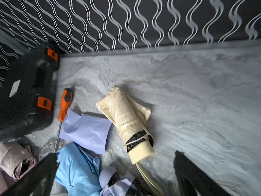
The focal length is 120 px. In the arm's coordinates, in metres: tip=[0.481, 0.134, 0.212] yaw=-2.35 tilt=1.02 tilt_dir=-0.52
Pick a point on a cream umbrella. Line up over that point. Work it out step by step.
Cream umbrella: at (127, 120)
Going straight down, the gripper lands at: (151, 162)
Offset right in the picture ~ -0.034 m
Offset up in the picture ~ 0.074 m
Picture right, in the arm's axes = (cos(yaw), sin(yaw)) = (cos(-2.35), sin(-2.35)) = (-0.703, -0.711)
Picture up, in the arm's axes = (-sin(yaw), cos(yaw)) = (0.711, -0.703)
Move = offset right * picture right + offset up * picture up = -0.034 * (-0.703, -0.711) + 0.074 * (0.711, -0.703) = (0.077, -0.028) m
Goal = tip + move = (0.481, 0.134) + (0.077, -0.028) = (0.558, 0.106) m
Distance to move = sqrt(0.077**2 + (-0.028)**2) = 0.082 m
Already lined up (within 0.02 m)? 0.082 >= 0.02, so no
